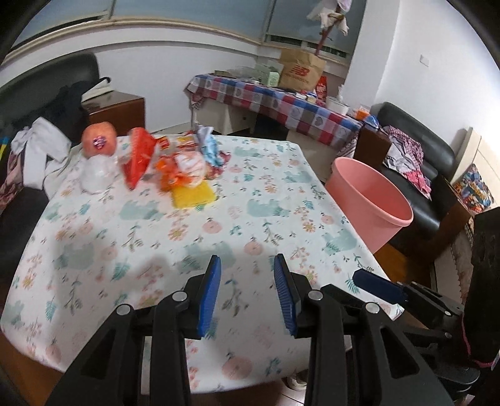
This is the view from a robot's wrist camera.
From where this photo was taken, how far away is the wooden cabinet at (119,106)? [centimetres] 37.8 cm
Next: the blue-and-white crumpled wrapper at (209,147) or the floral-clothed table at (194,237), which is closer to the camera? The floral-clothed table
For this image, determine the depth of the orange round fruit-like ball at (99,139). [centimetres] 25.2 cm
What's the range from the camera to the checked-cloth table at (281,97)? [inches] 39.1 in
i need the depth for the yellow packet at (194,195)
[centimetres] 25.7 cm
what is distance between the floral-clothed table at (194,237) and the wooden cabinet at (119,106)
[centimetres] 46.1 cm
